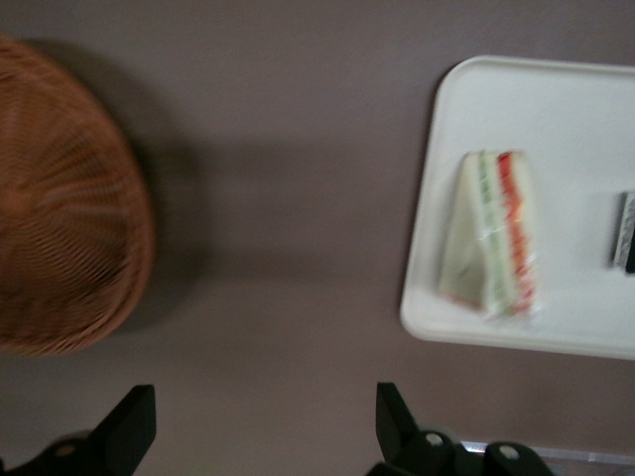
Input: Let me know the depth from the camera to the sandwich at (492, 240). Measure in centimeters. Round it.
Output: 34cm
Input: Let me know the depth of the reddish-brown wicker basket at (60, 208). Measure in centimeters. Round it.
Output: 37cm
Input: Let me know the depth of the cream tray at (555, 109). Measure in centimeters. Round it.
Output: 33cm
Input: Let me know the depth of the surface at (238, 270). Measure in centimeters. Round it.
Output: 40cm
